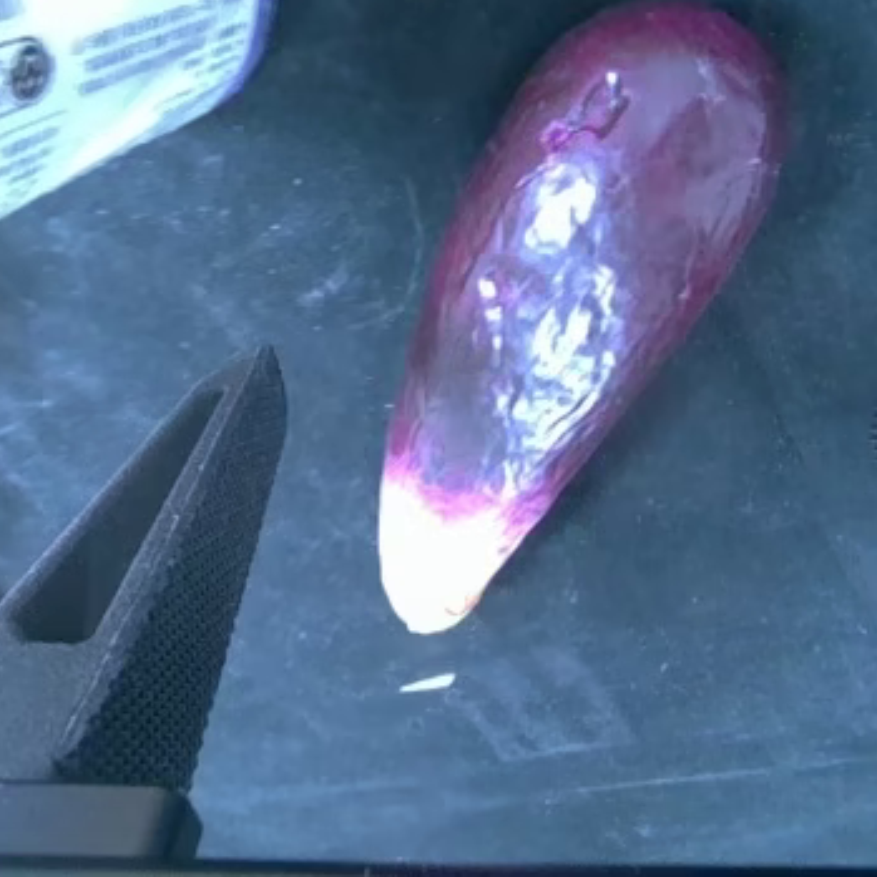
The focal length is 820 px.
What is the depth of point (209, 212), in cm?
17.2
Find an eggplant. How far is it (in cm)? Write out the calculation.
Position in the image: (564, 300)
Edge pixels: (442, 251), (654, 371)
Apparent size = √((654 - 442)² + (371 - 251)²) = 244 px
Actual size ≈ 4.0 cm
Distance from the camera = focal length · actual size / apparent size = 820 · 4.0 / 244 = 13.4 cm
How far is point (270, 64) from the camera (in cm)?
15.1
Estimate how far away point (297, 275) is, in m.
0.18
